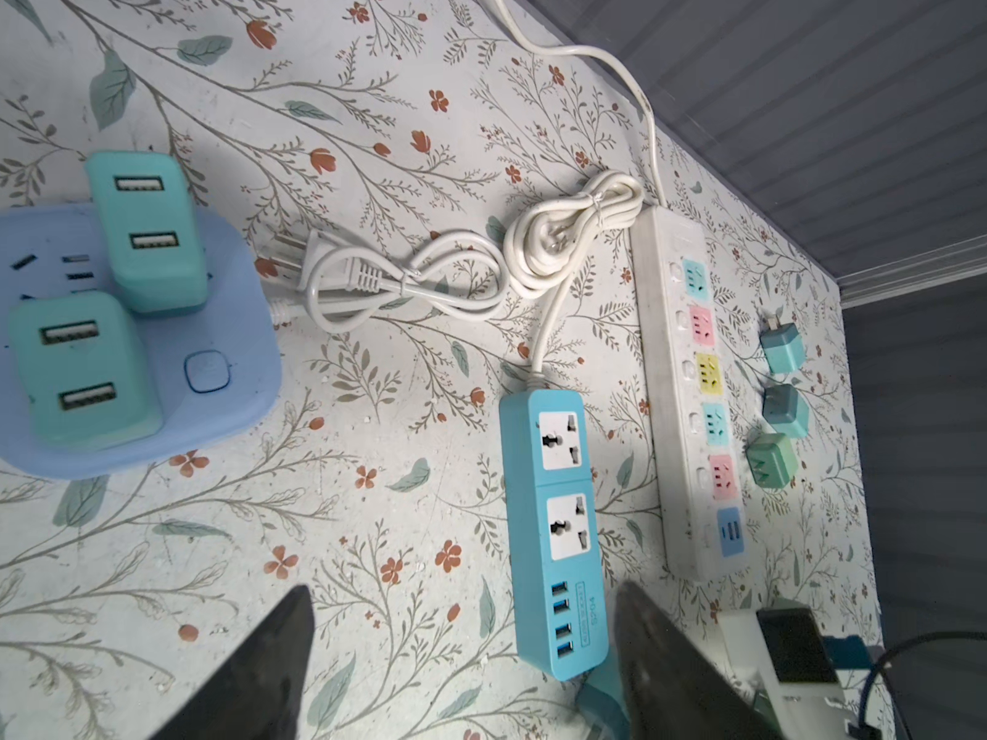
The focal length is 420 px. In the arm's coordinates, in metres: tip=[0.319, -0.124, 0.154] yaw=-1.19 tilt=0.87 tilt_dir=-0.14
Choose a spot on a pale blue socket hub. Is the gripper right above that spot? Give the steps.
Pale blue socket hub: at (20, 255)
Spot straight below the gripper: (318, 542)
Gap right in the picture ~ -0.119 m
Gap up in the picture ~ 0.101 m
Picture right, in the arm's axes = (cos(yaw), sin(yaw)) = (cos(-1.19), sin(-1.19)) = (0.372, -0.928)
Picture up, in the arm's axes = (-sin(yaw), cos(yaw)) = (0.928, 0.372)
Move = gap right * picture right + gap up * picture up = -0.119 * (0.372, -0.928) + 0.101 * (0.928, 0.372) = (0.049, 0.148) m
New position = tip + move = (0.319, -0.124) + (0.049, 0.148) = (0.368, 0.024) m
Length of the move = sqrt(0.049**2 + 0.148**2) = 0.156 m
Lined up (within 0.02 m)? 0.156 >= 0.02, so no
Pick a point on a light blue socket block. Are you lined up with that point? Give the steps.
Light blue socket block: at (160, 275)
Spot straight below the gripper: (318, 542)
Gap right in the picture ~ -0.072 m
Gap up in the picture ~ 0.088 m
Picture right, in the arm's axes = (cos(yaw), sin(yaw)) = (cos(-1.19), sin(-1.19)) = (0.372, -0.928)
Picture up, in the arm's axes = (-sin(yaw), cos(yaw)) = (0.928, 0.372)
Move = gap right * picture right + gap up * picture up = -0.072 * (0.372, -0.928) + 0.088 * (0.928, 0.372) = (0.055, 0.100) m
New position = tip + move = (0.319, -0.124) + (0.055, 0.100) = (0.374, -0.024) m
Length of the move = sqrt(0.055**2 + 0.100**2) = 0.114 m
Lined up (within 0.02 m)? 0.114 >= 0.02, so no
